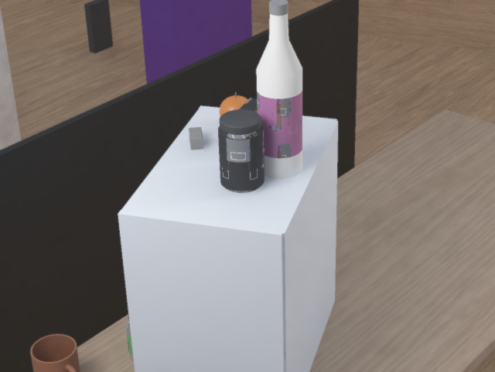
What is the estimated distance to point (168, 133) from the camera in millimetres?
2501

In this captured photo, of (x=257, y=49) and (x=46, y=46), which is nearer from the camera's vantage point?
(x=257, y=49)

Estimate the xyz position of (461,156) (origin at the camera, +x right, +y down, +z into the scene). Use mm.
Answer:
(566, -77, 2651)

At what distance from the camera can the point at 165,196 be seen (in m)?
1.672

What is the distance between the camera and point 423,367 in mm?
1915

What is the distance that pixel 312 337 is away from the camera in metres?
1.905

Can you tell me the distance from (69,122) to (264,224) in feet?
2.651

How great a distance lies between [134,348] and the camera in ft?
5.774

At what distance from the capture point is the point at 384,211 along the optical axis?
2418 millimetres

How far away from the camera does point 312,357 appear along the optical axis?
6.305ft

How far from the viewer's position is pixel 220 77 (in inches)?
101.97

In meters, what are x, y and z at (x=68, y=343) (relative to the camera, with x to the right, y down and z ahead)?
(-0.336, 0.296, 1.880)

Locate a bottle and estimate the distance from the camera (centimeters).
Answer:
(280,98), 163.8 centimeters

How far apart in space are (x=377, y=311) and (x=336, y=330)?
0.347 feet

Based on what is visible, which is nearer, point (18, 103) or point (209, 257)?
point (209, 257)

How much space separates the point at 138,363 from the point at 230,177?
384 mm

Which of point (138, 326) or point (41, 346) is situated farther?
point (41, 346)

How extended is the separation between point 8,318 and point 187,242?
2.700 feet
